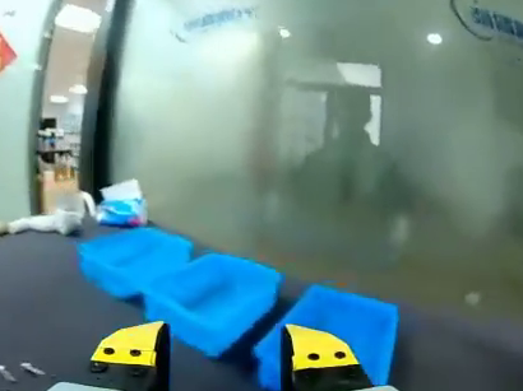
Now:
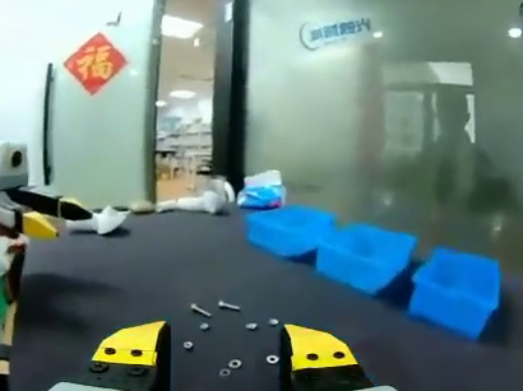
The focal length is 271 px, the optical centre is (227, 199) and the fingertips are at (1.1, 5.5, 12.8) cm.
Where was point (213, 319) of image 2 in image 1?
[18, 384]
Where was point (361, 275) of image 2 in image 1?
[200, 331]
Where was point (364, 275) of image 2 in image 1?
[203, 332]
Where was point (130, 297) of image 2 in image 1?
out of view
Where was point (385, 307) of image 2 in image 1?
[232, 373]
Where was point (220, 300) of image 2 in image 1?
[26, 361]
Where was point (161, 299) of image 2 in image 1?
out of view
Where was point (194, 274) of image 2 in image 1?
[20, 320]
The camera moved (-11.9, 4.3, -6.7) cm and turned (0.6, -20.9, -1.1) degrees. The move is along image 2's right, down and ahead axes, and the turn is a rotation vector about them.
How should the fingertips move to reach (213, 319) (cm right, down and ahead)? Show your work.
In image 1: (18, 384)
Lens distortion: too large to triangulate
Depth by eye ≈ 27.7 cm
Right of the camera ≈ -1.5 cm
Down from the camera ≈ 13.2 cm
Offset = (right, down, depth) − fingertips = (-1.5, 13.2, 27.7) − (1.1, 5.5, 12.8) = (-2.6, 7.7, 14.9) cm
Between the fingers? no
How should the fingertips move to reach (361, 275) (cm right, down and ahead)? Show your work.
In image 1: (200, 331)
Lens distortion: large, but it mostly cancels out here
Corrected for the turn = (200, 331) rotated by (-0.6, 20.9, 1.1) degrees = (298, 339)
Disparity in y = 339 − 275 = 64 px
Pixels from centre = 339 − 199 = 140 px
Depth = (focal length × move down − pixels from centre × move ahead) ÷ disparity = (271 × 4.3 − 140 × (-6.7)) ÷ 64 = (1165.3 − (-938)) ÷ 64 = 2103.3 ÷ 64 = 32.9 cm
Right of the camera ≈ 18.4 cm
Down from the camera ≈ 10.5 cm
Offset = (right, down, depth) − fingertips = (18.4, 10.5, 32.9) − (1.1, 5.5, 12.8) = (17.3, 5.0, 20.1) cm
Between the fingers? no
